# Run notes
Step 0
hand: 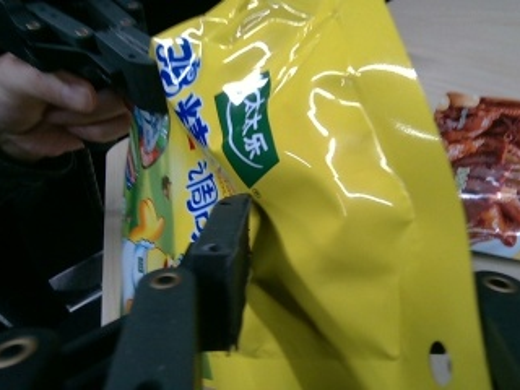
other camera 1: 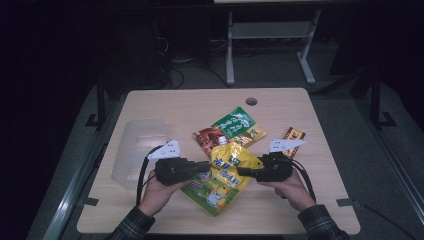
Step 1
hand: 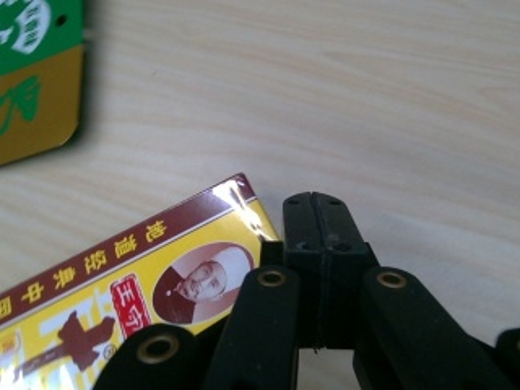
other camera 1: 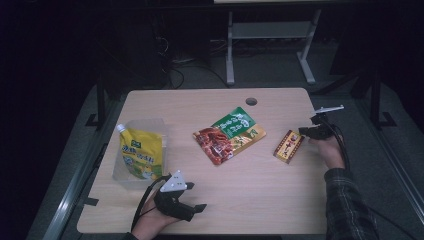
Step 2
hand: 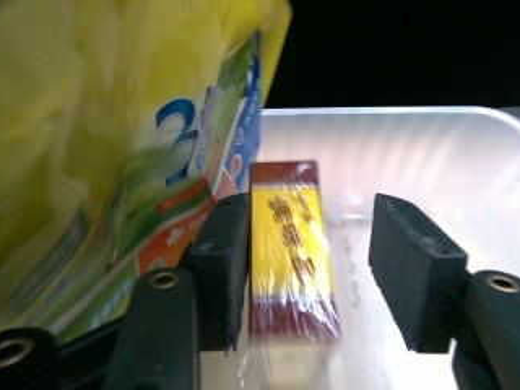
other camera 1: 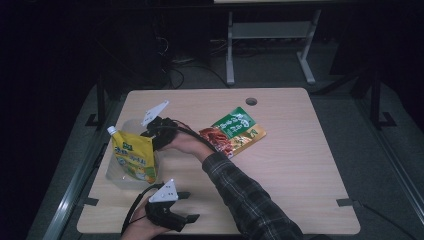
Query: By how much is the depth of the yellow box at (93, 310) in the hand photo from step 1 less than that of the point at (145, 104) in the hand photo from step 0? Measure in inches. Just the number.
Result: 2.3
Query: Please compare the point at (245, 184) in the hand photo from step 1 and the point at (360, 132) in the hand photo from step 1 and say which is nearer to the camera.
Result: point at (245, 184) in the hand photo from step 1
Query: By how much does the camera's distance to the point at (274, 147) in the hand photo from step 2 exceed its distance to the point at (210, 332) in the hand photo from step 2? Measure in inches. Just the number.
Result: 5.3
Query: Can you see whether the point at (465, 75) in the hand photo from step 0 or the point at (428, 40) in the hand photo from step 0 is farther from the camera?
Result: point at (428, 40) in the hand photo from step 0
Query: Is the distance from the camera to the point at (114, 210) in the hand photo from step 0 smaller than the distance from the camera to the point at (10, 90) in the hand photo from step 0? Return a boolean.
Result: false
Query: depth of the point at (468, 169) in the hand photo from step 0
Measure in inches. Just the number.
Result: 9.0
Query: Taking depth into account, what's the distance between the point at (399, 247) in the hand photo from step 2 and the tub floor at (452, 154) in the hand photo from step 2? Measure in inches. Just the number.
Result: 6.2
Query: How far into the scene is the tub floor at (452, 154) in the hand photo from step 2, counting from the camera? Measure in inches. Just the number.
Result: 8.2
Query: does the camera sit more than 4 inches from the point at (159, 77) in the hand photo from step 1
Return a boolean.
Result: true
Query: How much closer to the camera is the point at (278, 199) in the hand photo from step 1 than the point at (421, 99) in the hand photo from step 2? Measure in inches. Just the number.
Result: 28.7
